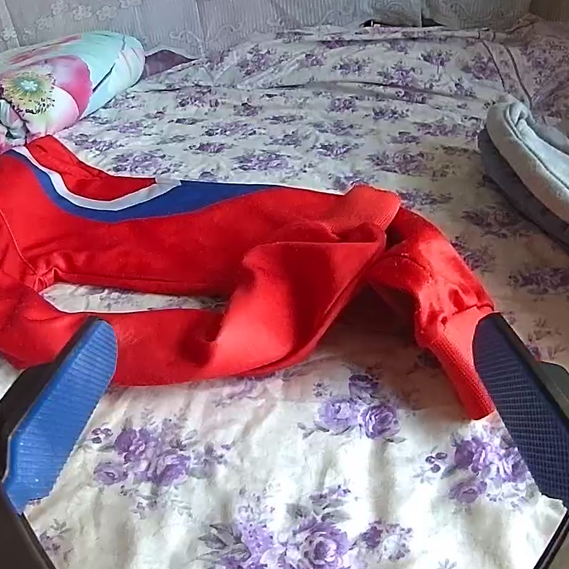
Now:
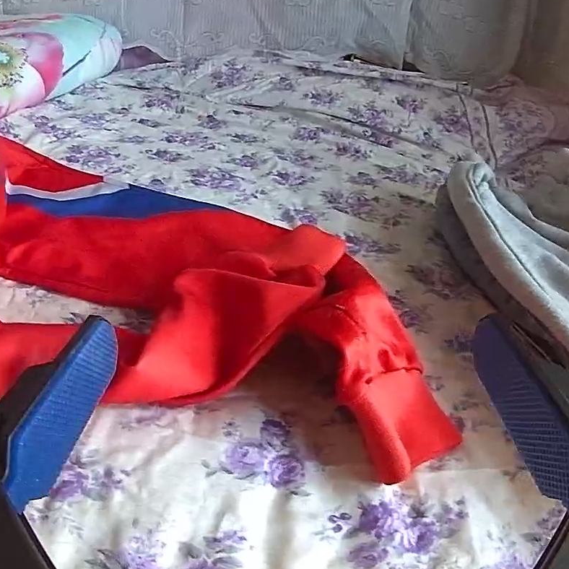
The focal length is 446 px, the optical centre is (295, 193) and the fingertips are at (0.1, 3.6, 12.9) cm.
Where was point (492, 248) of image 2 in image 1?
[540, 179]
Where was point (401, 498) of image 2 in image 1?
[491, 431]
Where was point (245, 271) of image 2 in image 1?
[308, 239]
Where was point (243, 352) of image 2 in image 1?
[318, 314]
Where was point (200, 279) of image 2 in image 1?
[266, 253]
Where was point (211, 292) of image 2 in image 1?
[279, 263]
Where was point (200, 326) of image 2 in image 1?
[273, 297]
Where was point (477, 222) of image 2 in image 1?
[521, 158]
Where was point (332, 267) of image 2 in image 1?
[391, 221]
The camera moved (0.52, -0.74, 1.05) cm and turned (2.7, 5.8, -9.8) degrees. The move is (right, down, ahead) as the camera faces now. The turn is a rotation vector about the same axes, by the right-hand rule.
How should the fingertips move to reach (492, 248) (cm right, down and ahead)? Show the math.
Same point in image 1: (540, 179)
Lens distortion: too large to triangulate
Depth by eye ≈ 31.4 cm
Right of the camera ≈ 15.0 cm
Down from the camera ≈ 4.2 cm
From the fingertips = (right, down, depth) − fingertips = (15.0, 4.2, 31.4) − (0.1, 3.6, 12.9) = (14.9, 0.6, 18.5) cm
Between the fingers? no
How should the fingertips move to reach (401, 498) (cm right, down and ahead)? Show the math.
Same point in image 1: (491, 431)
Lens distortion: too large to triangulate
Depth by eye ≈ 17.1 cm
Right of the camera ≈ 5.0 cm
Down from the camera ≈ 14.5 cm
From the fingertips = (right, down, depth) − fingertips = (5.0, 14.5, 17.1) − (0.1, 3.6, 12.9) = (4.9, 10.9, 4.2) cm
Between the fingers? no
